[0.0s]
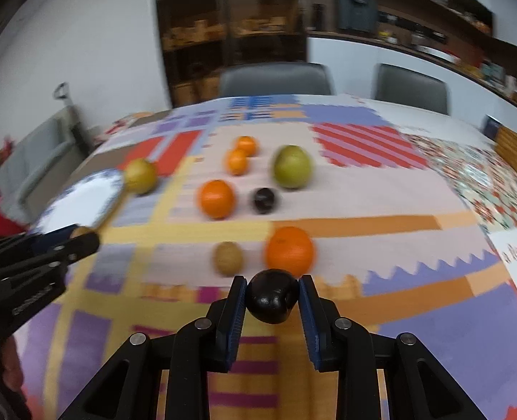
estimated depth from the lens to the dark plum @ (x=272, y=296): 10 centimeters
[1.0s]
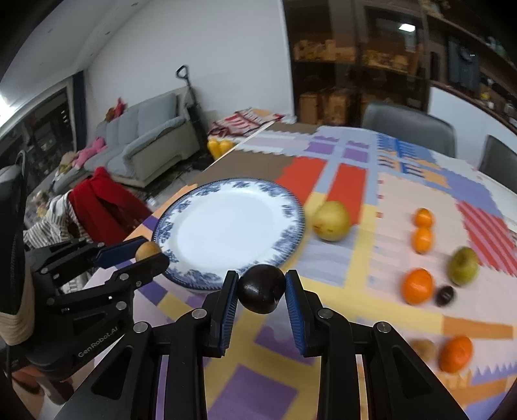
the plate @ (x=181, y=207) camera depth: 31 centimeters
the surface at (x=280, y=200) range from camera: 29 centimeters
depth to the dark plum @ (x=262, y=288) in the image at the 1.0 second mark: 10 centimeters
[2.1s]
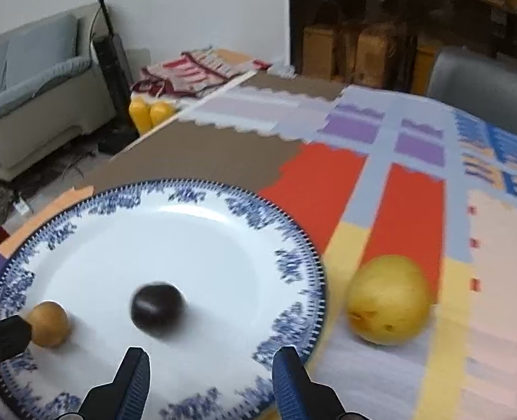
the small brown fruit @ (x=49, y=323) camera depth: 16 centimeters
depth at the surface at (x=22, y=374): 14 centimeters
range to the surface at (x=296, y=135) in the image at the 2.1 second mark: 38 centimeters
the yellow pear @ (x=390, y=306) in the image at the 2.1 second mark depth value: 16 centimeters
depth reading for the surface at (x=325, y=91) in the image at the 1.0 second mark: 103 centimeters
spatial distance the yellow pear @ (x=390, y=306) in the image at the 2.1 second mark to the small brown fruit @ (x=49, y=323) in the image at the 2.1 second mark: 18 centimeters
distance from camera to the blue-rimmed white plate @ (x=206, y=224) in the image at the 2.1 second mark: 25 centimeters
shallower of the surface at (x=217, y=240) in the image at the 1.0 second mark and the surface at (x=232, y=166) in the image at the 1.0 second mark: The surface at (x=217, y=240) in the image at the 1.0 second mark
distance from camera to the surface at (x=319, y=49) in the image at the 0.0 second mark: 86 centimeters
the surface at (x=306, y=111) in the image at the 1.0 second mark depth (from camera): 116 centimeters
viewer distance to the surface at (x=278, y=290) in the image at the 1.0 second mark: 11 centimeters
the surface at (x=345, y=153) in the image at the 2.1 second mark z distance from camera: 35 centimeters
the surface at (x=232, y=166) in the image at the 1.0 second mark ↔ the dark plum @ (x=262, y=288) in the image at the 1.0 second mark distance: 35 centimeters
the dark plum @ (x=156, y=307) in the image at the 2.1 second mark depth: 16 centimeters
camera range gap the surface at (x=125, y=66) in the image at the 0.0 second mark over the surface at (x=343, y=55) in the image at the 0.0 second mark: 34 centimeters
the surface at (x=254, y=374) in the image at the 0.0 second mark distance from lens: 11 centimeters
